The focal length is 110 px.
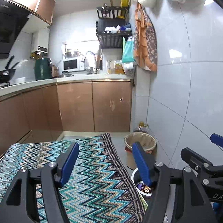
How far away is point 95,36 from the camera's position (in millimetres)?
1495

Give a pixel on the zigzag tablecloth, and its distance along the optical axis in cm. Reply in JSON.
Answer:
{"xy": [93, 171], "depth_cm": 33.6}

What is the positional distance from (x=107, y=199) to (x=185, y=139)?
473 millimetres

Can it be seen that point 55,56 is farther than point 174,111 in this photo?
Yes

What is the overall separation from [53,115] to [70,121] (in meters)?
0.28

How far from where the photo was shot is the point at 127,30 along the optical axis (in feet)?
3.01

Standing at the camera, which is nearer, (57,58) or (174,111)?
(174,111)

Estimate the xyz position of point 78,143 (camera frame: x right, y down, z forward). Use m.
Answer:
(-0.164, 0.160, 0.493)

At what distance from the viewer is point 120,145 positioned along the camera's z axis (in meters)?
1.23

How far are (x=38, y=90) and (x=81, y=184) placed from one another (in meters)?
0.89

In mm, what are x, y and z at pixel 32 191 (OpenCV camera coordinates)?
(-61, 63, 46)

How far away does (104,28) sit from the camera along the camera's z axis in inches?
39.40

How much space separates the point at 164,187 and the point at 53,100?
1280 millimetres

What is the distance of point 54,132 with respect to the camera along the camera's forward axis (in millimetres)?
1087

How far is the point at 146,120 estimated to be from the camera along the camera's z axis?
1.12 m

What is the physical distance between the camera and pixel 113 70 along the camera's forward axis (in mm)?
1588

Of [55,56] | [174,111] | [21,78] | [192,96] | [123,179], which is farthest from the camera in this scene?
[55,56]

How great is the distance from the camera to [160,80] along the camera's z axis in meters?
0.76
